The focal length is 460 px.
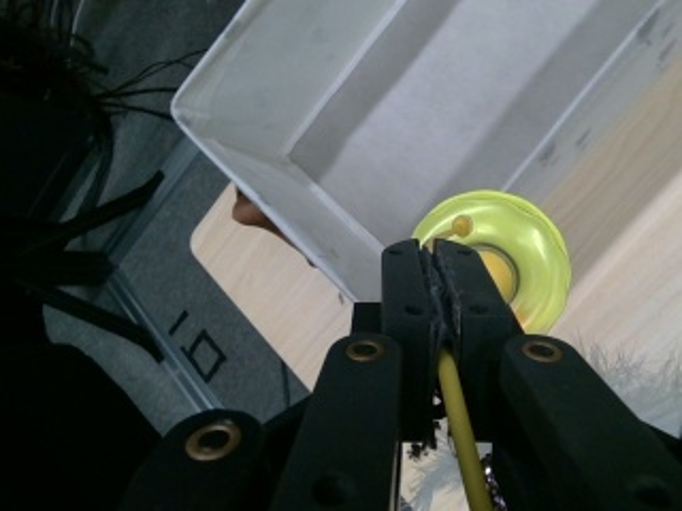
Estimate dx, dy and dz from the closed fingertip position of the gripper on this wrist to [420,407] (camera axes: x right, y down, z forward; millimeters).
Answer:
(-5, 21, -25)

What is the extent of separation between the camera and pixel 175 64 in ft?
4.958

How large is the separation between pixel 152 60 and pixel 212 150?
1.360 metres

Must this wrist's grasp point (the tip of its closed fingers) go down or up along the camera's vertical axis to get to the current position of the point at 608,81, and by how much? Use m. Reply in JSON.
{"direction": "up", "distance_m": 0.123}

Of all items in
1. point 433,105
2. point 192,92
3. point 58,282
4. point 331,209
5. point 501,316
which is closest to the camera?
point 501,316

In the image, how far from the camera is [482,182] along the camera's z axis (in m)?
0.485

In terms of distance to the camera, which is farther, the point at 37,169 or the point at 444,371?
the point at 37,169

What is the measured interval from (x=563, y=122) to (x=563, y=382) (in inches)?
10.39

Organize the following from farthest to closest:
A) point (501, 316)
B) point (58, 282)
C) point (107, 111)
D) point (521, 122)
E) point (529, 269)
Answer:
point (107, 111) → point (58, 282) → point (521, 122) → point (529, 269) → point (501, 316)

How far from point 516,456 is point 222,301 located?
54.21 inches

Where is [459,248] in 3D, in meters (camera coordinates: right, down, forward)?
(0.035, -0.002, 0.134)

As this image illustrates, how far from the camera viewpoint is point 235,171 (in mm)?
399

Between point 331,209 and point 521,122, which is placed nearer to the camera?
point 521,122

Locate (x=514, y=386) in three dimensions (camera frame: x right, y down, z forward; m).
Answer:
(0.026, 0.020, 0.067)

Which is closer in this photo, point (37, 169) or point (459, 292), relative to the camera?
point (459, 292)

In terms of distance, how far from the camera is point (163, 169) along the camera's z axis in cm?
150.1

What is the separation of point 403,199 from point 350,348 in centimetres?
45.7

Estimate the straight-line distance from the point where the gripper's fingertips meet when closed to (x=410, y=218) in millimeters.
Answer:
413

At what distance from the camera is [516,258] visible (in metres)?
0.167

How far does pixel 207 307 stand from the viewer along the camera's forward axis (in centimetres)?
141.5

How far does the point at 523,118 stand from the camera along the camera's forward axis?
469 millimetres

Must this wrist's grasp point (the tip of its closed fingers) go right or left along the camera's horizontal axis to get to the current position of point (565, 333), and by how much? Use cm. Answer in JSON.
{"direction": "right", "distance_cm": 20.7}

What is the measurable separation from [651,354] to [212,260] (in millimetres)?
526

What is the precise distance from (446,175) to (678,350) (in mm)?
286

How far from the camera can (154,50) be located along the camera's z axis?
1.551 meters

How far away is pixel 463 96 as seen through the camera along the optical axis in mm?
495

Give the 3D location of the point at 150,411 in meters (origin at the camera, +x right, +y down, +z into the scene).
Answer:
(-0.588, 0.488, 1.496)
